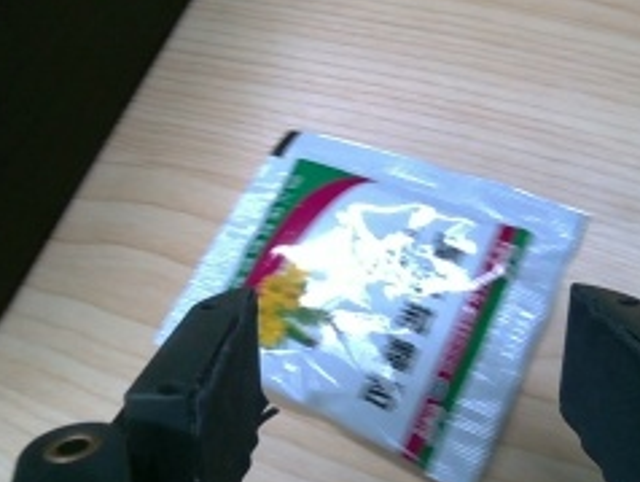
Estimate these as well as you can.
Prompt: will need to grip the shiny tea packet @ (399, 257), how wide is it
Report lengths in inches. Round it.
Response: 3 in

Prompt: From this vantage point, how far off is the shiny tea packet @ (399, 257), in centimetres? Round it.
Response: 14 cm

